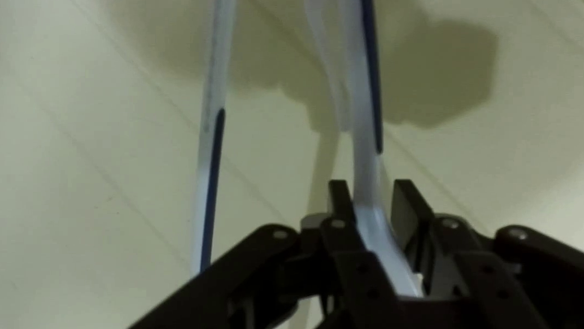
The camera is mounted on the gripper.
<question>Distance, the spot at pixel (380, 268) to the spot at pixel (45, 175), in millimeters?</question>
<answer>roughly 301 millimeters</answer>
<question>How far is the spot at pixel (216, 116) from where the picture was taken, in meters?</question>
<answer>roughly 0.240 meters</answer>
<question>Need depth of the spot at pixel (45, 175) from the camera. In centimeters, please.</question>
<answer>roughly 31.1 centimeters</answer>
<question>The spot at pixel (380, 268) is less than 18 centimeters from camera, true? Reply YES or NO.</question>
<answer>YES</answer>
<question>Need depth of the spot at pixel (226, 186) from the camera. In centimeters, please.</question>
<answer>roughly 25.1 centimeters</answer>
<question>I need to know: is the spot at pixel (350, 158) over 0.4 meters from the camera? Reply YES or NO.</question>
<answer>NO</answer>
